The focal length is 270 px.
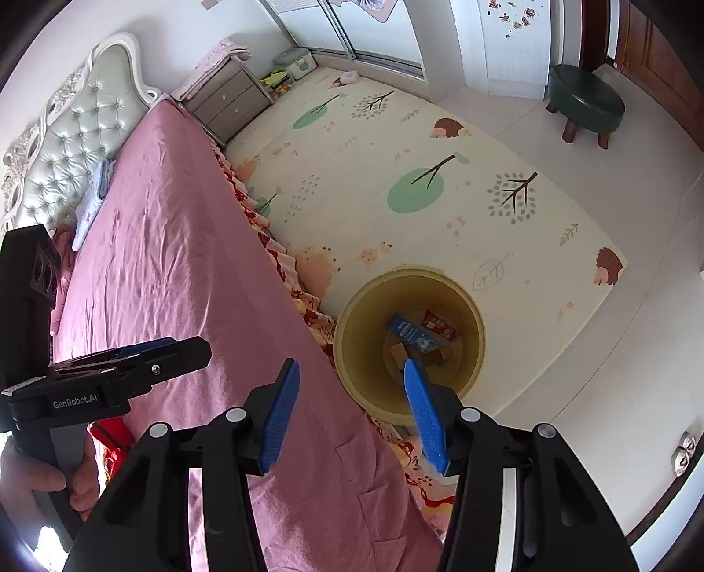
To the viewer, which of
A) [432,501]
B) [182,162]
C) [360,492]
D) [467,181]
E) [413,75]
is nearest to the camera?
[360,492]

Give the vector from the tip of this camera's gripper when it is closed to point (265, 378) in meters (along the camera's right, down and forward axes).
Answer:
(-0.112, 0.071, 0.197)

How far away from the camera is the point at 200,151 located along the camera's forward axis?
785 mm

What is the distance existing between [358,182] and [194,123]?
0.953 metres

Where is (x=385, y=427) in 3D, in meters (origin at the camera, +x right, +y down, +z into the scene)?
(0.068, 0.260, 0.483)

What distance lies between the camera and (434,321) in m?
0.705

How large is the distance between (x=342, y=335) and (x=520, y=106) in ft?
3.920

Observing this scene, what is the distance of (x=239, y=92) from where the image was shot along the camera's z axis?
1.152m

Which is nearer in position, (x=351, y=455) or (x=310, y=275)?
(x=351, y=455)

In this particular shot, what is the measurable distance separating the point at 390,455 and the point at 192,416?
1.022ft

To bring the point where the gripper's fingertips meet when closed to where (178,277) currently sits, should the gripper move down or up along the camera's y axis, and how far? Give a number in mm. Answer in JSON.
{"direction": "up", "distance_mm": 66}

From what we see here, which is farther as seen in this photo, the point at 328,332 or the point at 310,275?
the point at 310,275

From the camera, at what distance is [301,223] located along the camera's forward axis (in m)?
0.970

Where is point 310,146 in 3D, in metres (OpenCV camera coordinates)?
(-0.181, -0.674, 1.079)

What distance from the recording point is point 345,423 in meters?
0.382

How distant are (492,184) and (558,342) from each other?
0.533m

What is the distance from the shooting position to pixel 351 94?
1103 millimetres

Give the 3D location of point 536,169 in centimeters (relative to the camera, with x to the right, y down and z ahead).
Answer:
(64.5, -43.6, 69.6)

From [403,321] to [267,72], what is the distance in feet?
6.165

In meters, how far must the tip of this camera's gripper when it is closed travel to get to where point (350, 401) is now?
0.362

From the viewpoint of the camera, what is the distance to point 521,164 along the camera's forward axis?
72.0 centimetres

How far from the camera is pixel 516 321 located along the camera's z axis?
63.9 cm

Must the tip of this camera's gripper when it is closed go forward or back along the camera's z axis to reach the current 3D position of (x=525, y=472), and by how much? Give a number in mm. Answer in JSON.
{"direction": "back", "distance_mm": 72}

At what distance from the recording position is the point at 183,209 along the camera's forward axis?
0.463m

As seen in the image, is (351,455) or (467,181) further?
(467,181)

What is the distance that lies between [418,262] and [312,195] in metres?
0.496

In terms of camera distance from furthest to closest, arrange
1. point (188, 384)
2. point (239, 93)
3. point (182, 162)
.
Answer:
point (239, 93) → point (182, 162) → point (188, 384)
